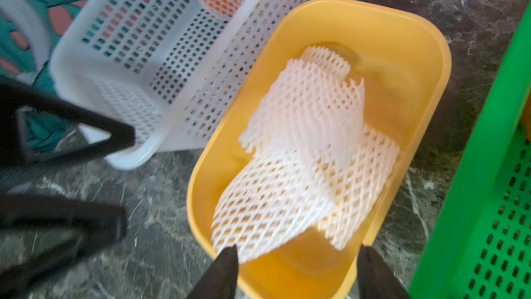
Query: Answer farther or closer: relative to the camera, which way must the white basket at pixel [149, 62] move to reach the yellow plastic tray at pixel [299, 281]?
Result: Closer.
Query: left or right: which way does the white basket at pixel [149, 62] go to reach the green basket at pixel [527, 254]?
Result: Right.
Query: Moving the green basket at pixel [527, 254] toward the white basket at pixel [149, 62]: up or down, as seen in the picture?
Result: Up.
Query: Hey, can you tell me whether the white basket at pixel [149, 62] is closer to the camera or farther from it than the green basket at pixel [527, 254]?
Result: Farther.
Query: Direction in the image for moving the white basket at pixel [149, 62] to the yellow plastic tray at pixel [299, 281]? Answer up or down.
Result: Down.
Query: Toward the green basket at pixel [527, 254]: must the yellow plastic tray at pixel [299, 281] shift left or right in the frame?
Result: Right.
